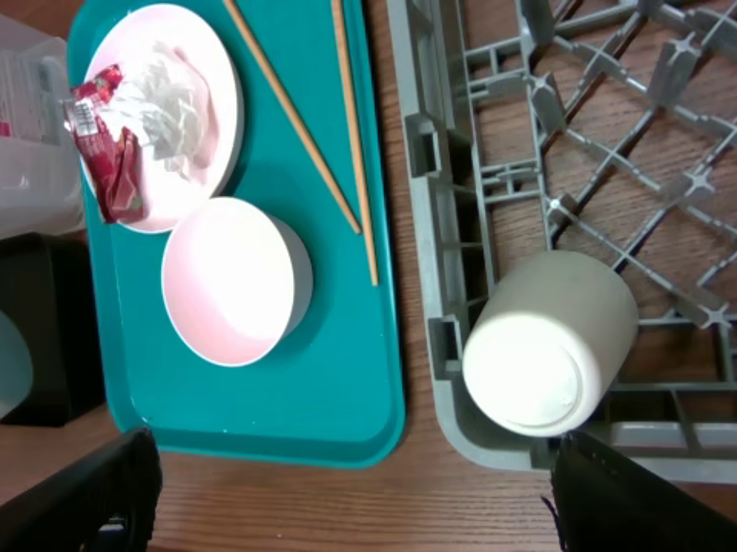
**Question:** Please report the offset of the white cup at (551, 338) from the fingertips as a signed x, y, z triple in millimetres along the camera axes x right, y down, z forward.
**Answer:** 78, -10, 101

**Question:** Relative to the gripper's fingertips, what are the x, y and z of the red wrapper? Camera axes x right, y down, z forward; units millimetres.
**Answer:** -210, -137, 333

